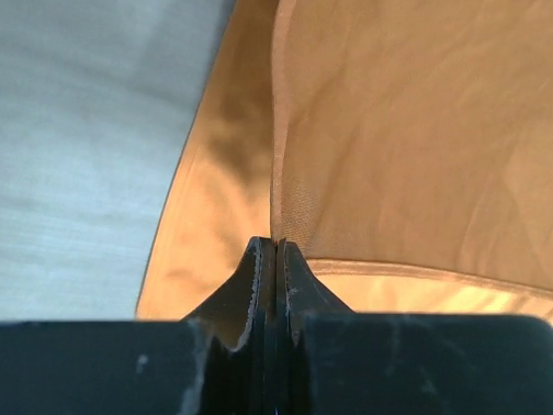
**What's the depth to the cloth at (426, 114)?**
22.6 cm

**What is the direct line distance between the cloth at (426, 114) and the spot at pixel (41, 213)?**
19.7 cm

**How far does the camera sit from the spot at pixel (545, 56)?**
25.6 cm

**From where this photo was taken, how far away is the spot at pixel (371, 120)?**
20.9 cm

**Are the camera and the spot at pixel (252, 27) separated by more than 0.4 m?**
No

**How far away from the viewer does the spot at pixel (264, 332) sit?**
7.5 cm

